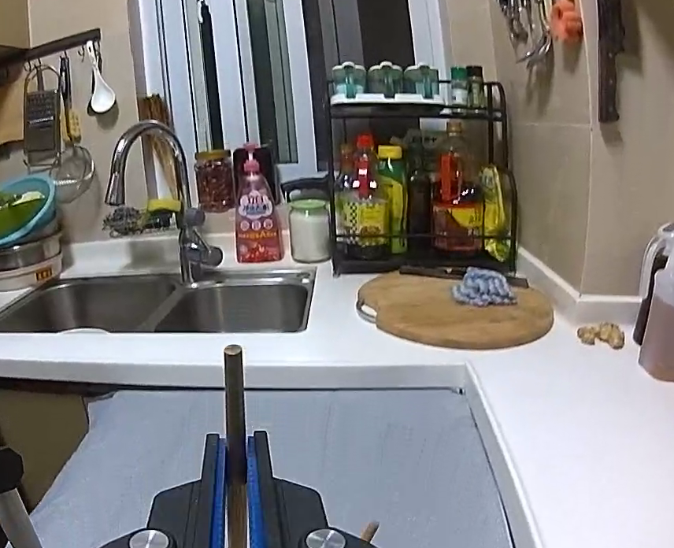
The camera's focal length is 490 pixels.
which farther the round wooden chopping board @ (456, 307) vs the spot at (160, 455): the round wooden chopping board @ (456, 307)
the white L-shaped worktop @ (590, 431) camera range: 47 centimetres
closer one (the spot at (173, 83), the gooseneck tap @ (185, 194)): the gooseneck tap @ (185, 194)
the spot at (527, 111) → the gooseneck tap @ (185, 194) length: 74 centimetres
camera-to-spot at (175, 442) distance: 54 centimetres
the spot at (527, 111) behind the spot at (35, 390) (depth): 22 centimetres
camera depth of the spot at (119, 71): 106 centimetres
